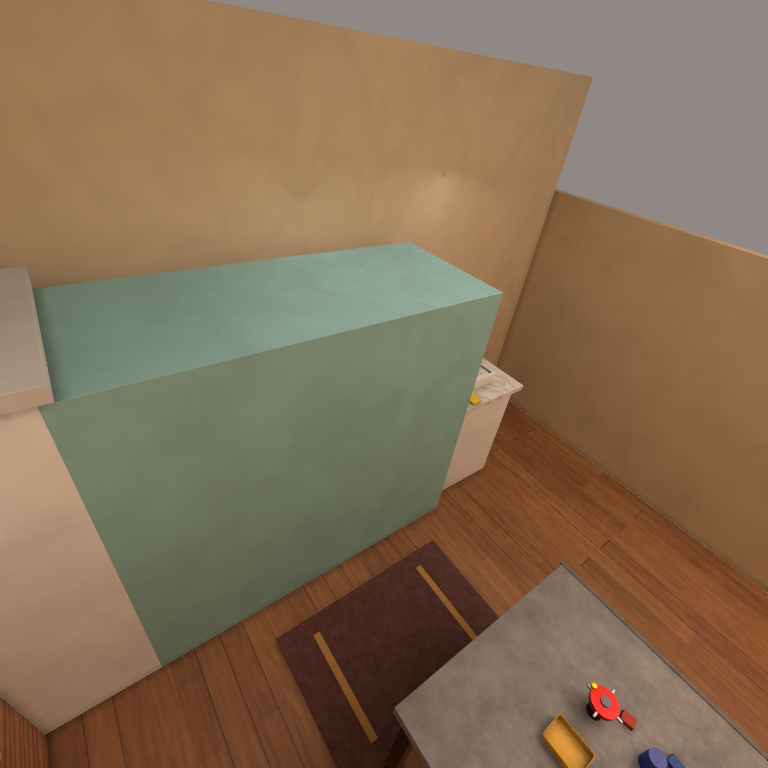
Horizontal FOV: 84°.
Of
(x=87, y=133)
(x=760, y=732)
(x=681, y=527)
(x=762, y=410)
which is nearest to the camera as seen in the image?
(x=87, y=133)

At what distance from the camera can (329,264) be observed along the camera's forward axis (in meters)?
2.204

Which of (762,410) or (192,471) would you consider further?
(762,410)

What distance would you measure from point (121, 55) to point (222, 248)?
31.08 inches

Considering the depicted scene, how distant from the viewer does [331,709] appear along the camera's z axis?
2.139 m

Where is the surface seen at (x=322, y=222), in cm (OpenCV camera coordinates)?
(-34.3, -90.0, 236.2)

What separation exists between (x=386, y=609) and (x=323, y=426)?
4.497ft

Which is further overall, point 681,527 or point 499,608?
point 681,527

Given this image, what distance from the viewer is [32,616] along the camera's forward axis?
153.6 centimetres

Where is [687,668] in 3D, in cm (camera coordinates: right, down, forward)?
(180.5, 169.2, 252.1)

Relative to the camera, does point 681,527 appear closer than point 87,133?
No

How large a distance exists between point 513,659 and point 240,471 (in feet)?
4.455

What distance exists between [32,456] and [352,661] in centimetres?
190.6

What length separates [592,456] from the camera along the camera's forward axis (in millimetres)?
3827

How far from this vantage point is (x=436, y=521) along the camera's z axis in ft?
10.299

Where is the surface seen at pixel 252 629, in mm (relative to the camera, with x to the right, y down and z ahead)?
(-747, 1394, 2408)

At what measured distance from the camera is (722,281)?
2.714 m

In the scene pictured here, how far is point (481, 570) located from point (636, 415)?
1780mm

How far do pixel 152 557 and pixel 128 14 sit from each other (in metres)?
2.018

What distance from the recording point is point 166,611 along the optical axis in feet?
6.495

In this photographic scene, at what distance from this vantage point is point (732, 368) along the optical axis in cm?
279.9

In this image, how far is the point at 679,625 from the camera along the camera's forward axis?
2.726m

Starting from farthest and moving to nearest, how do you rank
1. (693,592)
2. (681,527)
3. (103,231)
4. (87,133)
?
(681,527) → (693,592) → (103,231) → (87,133)
